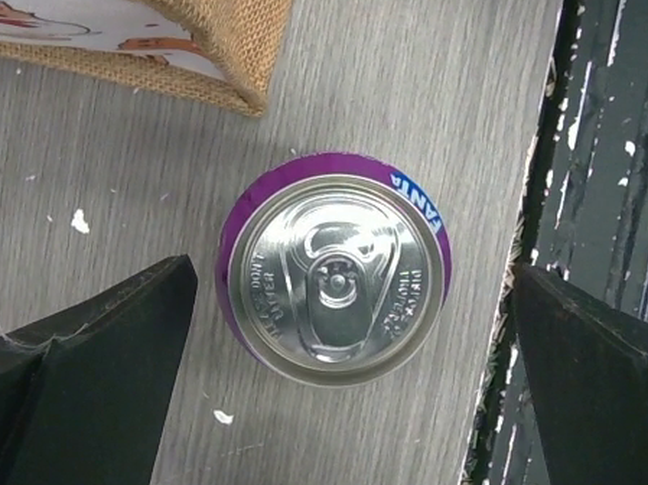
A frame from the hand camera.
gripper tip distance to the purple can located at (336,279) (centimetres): 1
